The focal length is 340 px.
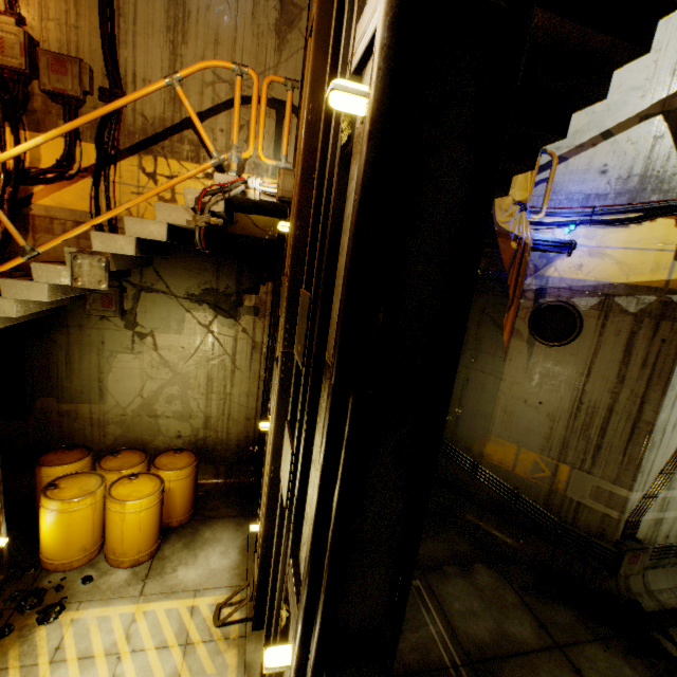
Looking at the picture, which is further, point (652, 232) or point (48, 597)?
point (652, 232)

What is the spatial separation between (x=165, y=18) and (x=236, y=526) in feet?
29.1

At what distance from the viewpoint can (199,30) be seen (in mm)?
5660

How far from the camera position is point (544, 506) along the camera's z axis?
21.2ft

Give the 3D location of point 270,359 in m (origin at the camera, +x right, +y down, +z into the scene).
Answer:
(-1.34, 0.40, 6.64)

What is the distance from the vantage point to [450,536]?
22.6ft

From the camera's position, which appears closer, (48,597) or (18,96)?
(48,597)

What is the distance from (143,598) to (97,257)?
483 cm

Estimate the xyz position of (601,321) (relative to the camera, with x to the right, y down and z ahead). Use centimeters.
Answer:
(443, -29, 571)

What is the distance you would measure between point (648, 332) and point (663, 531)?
12.2 feet

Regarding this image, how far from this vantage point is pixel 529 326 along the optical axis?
634 cm

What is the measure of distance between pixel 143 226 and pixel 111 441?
478 cm

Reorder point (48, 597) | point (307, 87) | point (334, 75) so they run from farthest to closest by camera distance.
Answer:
1. point (48, 597)
2. point (307, 87)
3. point (334, 75)

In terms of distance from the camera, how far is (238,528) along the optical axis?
6367 mm

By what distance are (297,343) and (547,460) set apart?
6234 millimetres

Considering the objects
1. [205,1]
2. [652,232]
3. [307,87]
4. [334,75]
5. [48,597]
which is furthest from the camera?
[205,1]

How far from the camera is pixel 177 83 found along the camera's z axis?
13.7 feet

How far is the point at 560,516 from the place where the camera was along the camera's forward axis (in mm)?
6297

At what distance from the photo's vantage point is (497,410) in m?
6.91

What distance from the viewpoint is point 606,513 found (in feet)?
19.1

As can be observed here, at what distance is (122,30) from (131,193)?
8.04ft

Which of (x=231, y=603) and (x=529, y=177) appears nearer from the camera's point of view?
(x=231, y=603)

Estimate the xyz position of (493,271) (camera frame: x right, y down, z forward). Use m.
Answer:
(3.11, -1.35, 6.79)
